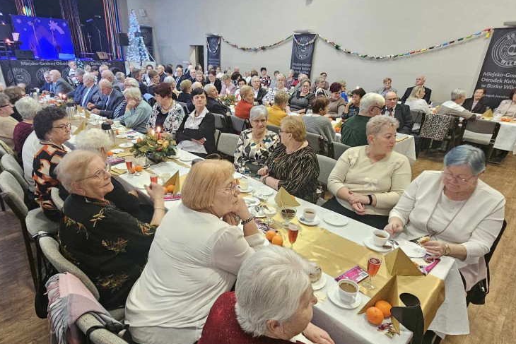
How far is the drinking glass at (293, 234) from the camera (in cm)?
158.2
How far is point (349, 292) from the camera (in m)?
1.28
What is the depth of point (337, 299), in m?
1.30
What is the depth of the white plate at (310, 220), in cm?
188.7
